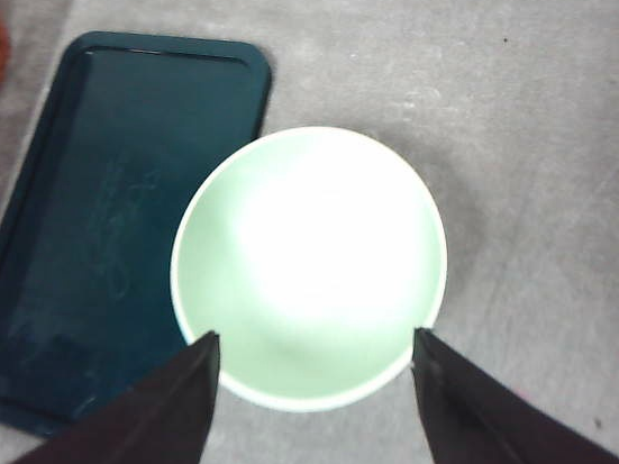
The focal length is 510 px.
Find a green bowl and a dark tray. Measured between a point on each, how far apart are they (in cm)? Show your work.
Green bowl: pixel (310, 247), depth ≈ 30.5 cm
Dark tray: pixel (71, 318), depth ≈ 32.1 cm
Offset across the image ≈ 15.7 cm
Depth offset = 32.1 - 30.5 = 1.6 cm
Straight-line distance = √(offset across the image² + depth offset²) = √(15.7² + 1.6²) = 15.8 cm
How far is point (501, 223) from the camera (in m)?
0.283
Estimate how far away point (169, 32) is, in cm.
36.5
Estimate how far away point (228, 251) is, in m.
0.292
